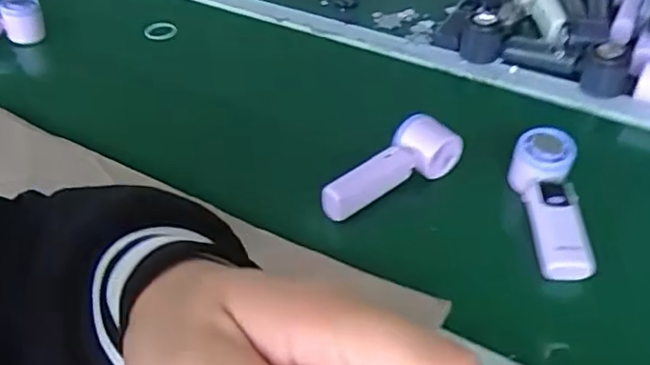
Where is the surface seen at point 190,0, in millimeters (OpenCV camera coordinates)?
(-235, -317, 1046)

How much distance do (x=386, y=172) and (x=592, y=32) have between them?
360 mm

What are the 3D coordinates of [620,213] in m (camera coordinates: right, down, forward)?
(0.429, 0.046, 0.874)

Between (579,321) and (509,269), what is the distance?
15.1cm

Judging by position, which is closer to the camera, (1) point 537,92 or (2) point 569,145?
(2) point 569,145

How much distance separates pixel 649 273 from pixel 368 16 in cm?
57.9

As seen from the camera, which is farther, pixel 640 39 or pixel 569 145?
pixel 640 39

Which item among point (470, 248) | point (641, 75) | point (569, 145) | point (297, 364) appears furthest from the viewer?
point (470, 248)

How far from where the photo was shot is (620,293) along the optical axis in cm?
94.1

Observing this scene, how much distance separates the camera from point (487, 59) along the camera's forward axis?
0.846 meters

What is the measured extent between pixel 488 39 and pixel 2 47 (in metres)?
0.736

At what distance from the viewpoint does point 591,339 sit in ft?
3.259

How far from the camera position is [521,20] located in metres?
0.913

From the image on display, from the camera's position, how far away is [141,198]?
278mm

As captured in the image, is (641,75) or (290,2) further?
(290,2)

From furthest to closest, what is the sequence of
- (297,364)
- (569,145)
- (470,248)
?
1. (470,248)
2. (569,145)
3. (297,364)

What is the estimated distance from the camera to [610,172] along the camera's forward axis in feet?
2.732

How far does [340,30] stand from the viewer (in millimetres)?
928

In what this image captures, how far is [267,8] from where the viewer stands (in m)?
0.977

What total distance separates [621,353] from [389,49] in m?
0.618

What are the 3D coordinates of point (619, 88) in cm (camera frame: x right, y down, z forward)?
(37.6, -12.0, 76.9)

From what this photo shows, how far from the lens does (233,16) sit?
1.008 metres

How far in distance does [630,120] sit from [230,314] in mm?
707
